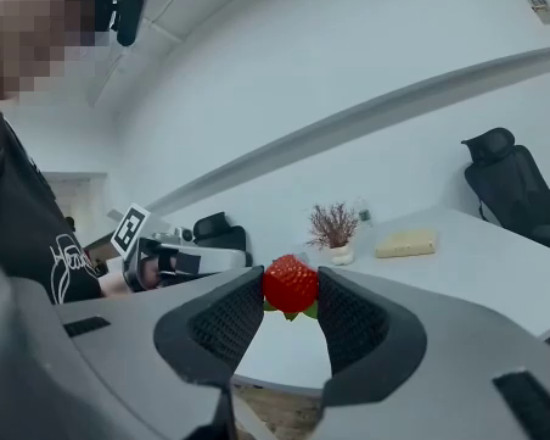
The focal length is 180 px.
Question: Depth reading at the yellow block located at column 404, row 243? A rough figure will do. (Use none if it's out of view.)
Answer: about 59 cm

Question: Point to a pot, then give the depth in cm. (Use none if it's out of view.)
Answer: column 342, row 255, 73 cm

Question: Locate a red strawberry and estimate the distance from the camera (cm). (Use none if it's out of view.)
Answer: column 290, row 284, 11 cm

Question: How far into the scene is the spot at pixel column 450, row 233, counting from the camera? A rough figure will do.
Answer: about 54 cm

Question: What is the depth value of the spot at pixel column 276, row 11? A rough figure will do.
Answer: about 85 cm

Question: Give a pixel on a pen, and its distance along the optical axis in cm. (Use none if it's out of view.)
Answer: none

